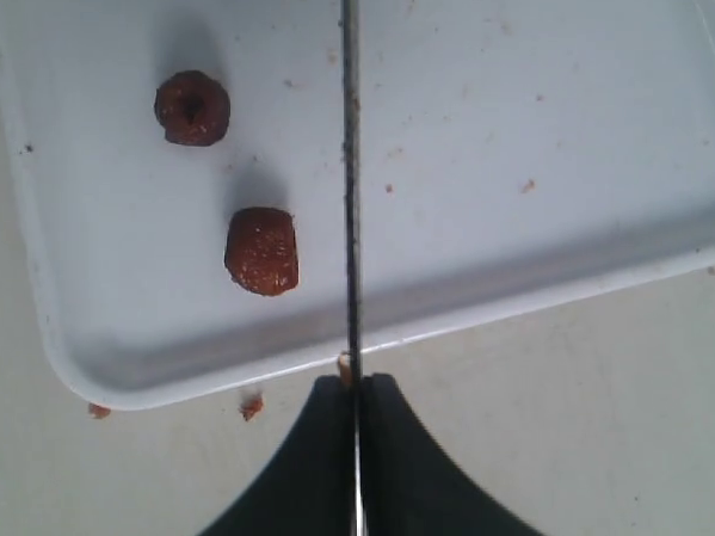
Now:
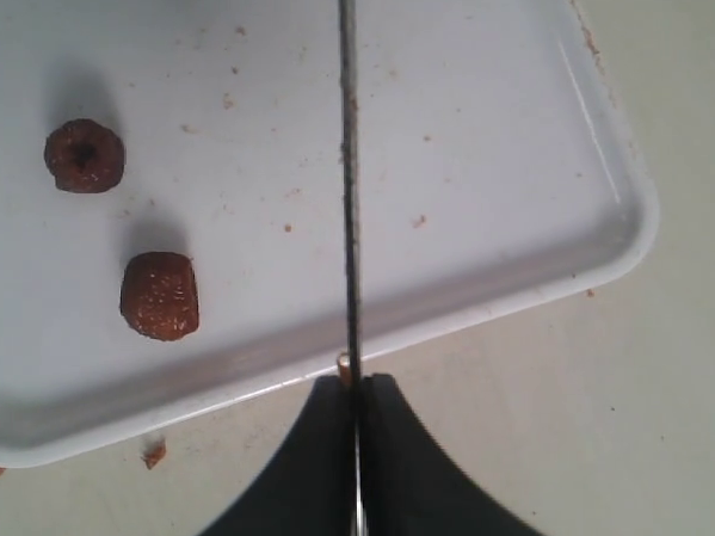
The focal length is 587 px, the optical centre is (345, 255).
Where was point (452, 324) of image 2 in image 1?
[560, 295]
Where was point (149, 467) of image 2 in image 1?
[246, 419]
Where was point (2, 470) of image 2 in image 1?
[108, 412]
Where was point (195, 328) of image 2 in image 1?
[294, 285]
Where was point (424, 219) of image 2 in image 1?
[532, 183]
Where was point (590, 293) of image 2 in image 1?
[712, 270]
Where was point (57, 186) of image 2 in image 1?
[167, 138]
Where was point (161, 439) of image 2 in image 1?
[258, 393]
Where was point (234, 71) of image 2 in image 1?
[339, 24]
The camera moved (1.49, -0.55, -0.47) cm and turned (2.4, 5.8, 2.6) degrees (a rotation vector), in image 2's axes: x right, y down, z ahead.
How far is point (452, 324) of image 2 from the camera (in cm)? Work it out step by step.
Same point in image 1: (560, 295)
Lens distortion: small
Without the rotation = (560, 295) rotated by (-2.4, -5.8, -2.6) degrees = (497, 310)
Parallax in x = 497 - 452 = 45 px
Pixels from centre = 497 - 345 = 152 px
Depth = (focal length * move right - pixels from centre * move ahead) / parallax = (587 * 1.49 - 152 * (-0.47)) / 45 = (874.63 - (-71.44)) / 45 = 946.07 / 45 = 21.0 cm
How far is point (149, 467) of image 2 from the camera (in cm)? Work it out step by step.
Same point in image 1: (246, 419)
Lens distortion: small
Without the rotation = (246, 419) rotated by (-2.4, -5.8, -2.6) degrees = (190, 456)
Parallax in x = 190 - 149 = 41 px
Pixels from centre = 190 - 345 = -155 px
Depth = (focal length * move right - pixels from centre * move ahead) / parallax = (587 * 1.49 - (-155) * (-0.47)) / 41 = (874.63 - 72.85) / 41 = 801.78 / 41 = 19.6 cm
